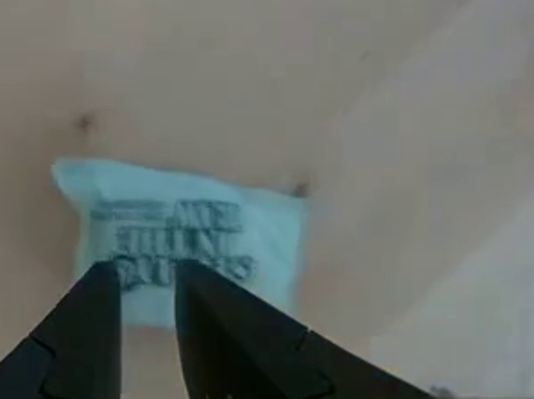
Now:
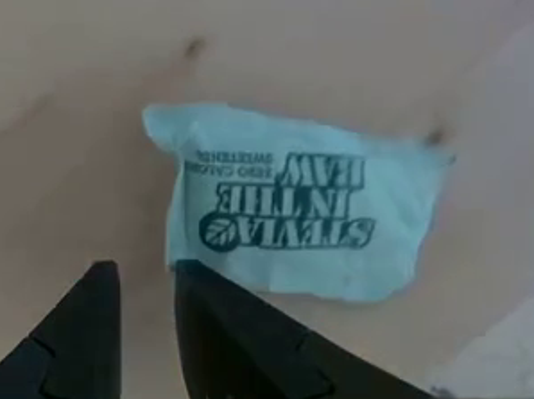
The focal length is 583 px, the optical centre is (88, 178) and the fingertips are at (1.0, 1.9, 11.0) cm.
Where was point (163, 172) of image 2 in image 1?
[69, 221]
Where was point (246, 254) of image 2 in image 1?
[146, 291]
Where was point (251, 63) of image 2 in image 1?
[138, 130]
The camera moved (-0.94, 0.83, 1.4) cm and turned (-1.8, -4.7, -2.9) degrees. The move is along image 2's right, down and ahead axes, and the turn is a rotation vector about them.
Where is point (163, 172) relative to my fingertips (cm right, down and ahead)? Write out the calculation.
In image 1: (69, 221)
Lens distortion: small
With the camera's turn undone = (69, 221) rotated by (1.8, 4.7, 2.9) degrees = (115, 203)
Disparity in x = 115 - 163 = -48 px
Pixels from centre = 115 - 88 = 27 px
Depth = (focal length × move right - pixels from centre × move ahead) / disparity = (583 × (-0.94) - 27 × 1.4) / (-48) = (-548.02 - 37.8) / (-48) = -585.82 / (-48) = 12.2 cm
Right of the camera = (x - centre x) × depth / focal length = (163 - 88) × 12.2 / 583 = 1.6 cm
Down from the camera = (y - centre y) × depth / focal length = (172 - 178) × 12.2 / 583 = -0.1 cm
From the fingertips = (right, down, depth) - fingertips = (1.6, -0.1, 12.2) - (1.0, 1.9, 11.0) = (0.6, -2.0, 1.2) cm
Between the fingers? no
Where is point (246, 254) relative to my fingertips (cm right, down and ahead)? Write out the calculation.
In image 1: (146, 291)
Lens distortion: small
With the camera's turn undone = (146, 291) rotated by (1.8, 4.7, 2.9) degrees = (189, 277)
Disparity in x = 189 - 246 = -57 px
Pixels from centre = 189 - 88 = 101 px
Depth = (focal length × move right - pixels from centre × move ahead) / disparity = (583 × (-0.94) - 101 × 1.4) / (-57) = (-548.02 - 141.4) / (-57) = -689.42 / (-57) = 12.1 cm
Right of the camera = (x - centre x) × depth / focal length = (246 - 88) × 12.1 / 583 = 3.3 cm
Down from the camera = (y - centre y) × depth / focal length = (254 - 178) × 12.1 / 583 = 1.6 cm
From the fingertips = (right, down, depth) - fingertips = (3.3, 1.6, 12.1) - (1.0, 1.9, 11.0) = (2.3, -0.3, 1.1) cm
Between the fingers? maybe
